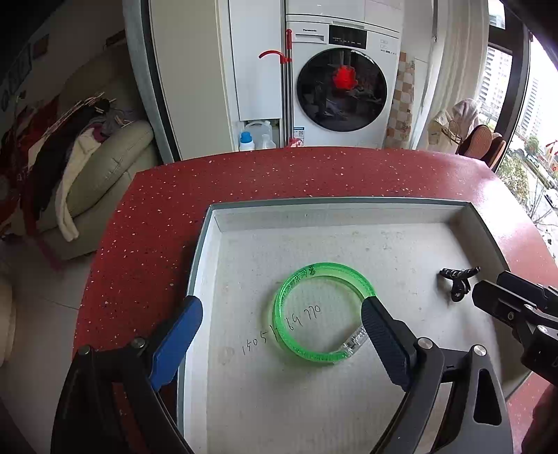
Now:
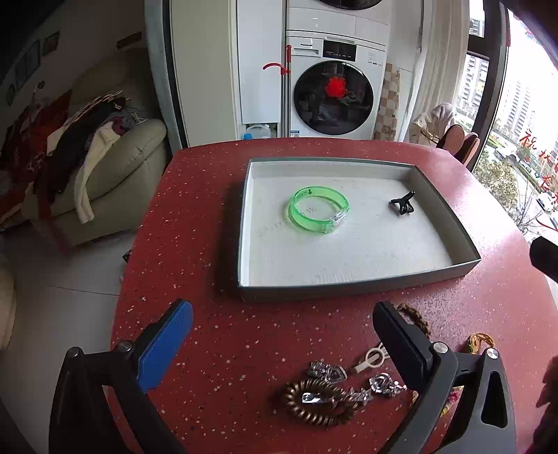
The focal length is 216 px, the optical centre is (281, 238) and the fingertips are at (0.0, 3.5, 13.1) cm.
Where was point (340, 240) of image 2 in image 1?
[357, 375]
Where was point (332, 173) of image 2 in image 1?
[349, 220]
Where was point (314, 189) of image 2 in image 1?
[320, 268]
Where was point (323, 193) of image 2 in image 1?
[334, 273]
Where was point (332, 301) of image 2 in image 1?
out of view
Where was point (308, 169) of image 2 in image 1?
[311, 214]
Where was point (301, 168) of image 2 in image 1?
[300, 214]
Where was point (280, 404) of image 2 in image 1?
out of view
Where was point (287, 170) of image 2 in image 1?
[276, 217]
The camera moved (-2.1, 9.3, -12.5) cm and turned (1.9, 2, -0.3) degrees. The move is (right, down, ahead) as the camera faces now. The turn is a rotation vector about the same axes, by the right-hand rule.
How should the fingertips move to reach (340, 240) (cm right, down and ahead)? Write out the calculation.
In image 1: (357, 375)
Lens distortion: too large to triangulate
Depth by eye ≈ 24.1 cm
Right of the camera ≈ 6.8 cm
Down from the camera ≈ 0.2 cm
From the fingertips = (right, down, depth) - fingertips = (6.8, 0.2, 24.1) - (0.0, 3.5, 13.1) = (6.8, -3.3, 11.0) cm
Between the fingers? no
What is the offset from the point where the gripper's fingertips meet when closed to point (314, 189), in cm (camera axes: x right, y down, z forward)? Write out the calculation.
In image 1: (320, 268)
Lens distortion: small
Corrected for the turn = (320, 268) rotated by (-1.9, -2, 0.3) degrees = (312, 275)
Shift in y = 275 - 189 = 86 px
Pixels from centre = 275 - 238 = 37 px
Depth = (focal length · move down - pixels from centre · move ahead) / shift = (216 · 9.3 - 37 · (-12.5)) / 86 = (2008.8 - (-462.5)) / 86 = 2471.3 / 86 = 28.7 cm
Right of the camera ≈ 4.6 cm
Down from the camera ≈ -6.7 cm
From the fingertips = (right, down, depth) - fingertips = (4.6, -6.7, 28.7) - (0.0, 3.5, 13.1) = (4.6, -10.2, 15.6) cm
Between the fingers? no
